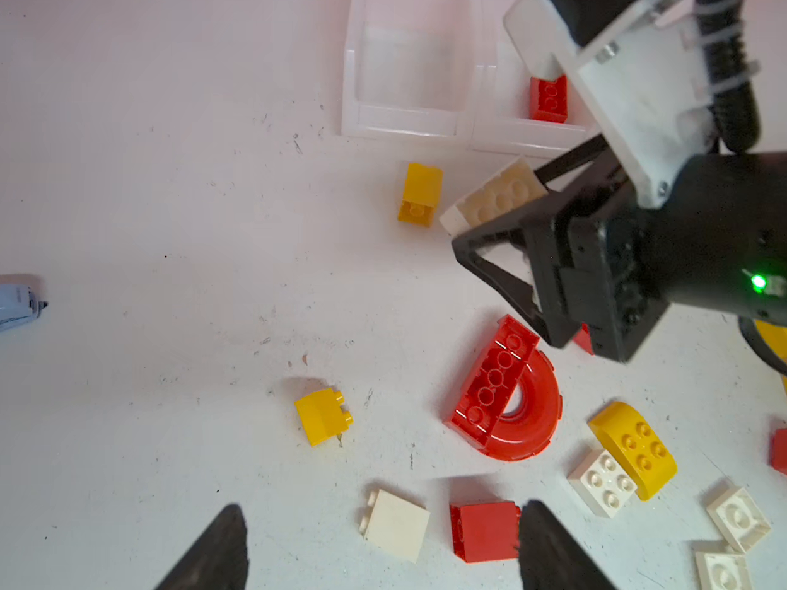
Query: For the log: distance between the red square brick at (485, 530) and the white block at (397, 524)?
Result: 58 mm.
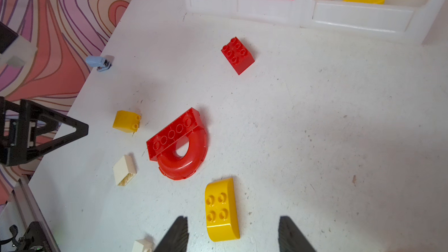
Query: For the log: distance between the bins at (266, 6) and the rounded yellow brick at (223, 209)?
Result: 255 mm.
